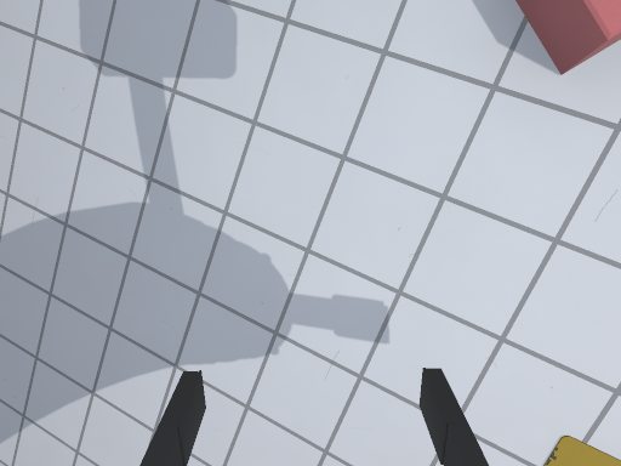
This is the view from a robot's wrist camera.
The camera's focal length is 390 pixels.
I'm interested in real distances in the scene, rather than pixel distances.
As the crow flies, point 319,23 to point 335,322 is 141 millimeters.
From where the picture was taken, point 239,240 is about 201 millimeters away.
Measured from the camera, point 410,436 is 189 millimeters away.
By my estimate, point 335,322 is 192 millimeters from the camera.
